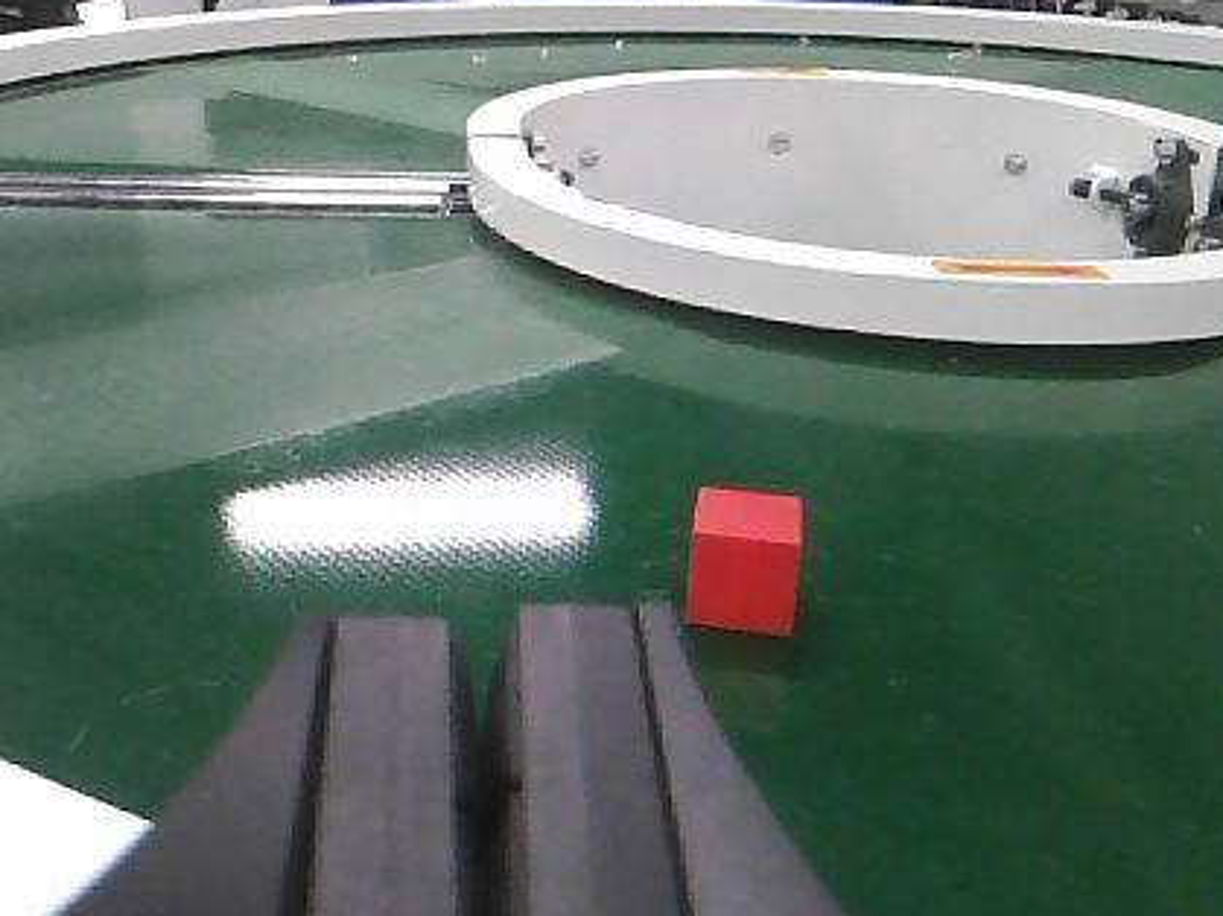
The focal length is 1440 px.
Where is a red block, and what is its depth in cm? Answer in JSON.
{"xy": [745, 561], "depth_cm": 46.8}
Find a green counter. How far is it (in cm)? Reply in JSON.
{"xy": [1098, 669], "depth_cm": 46.1}
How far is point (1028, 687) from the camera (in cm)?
45.2
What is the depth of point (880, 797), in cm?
39.9
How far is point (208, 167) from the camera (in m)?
1.082
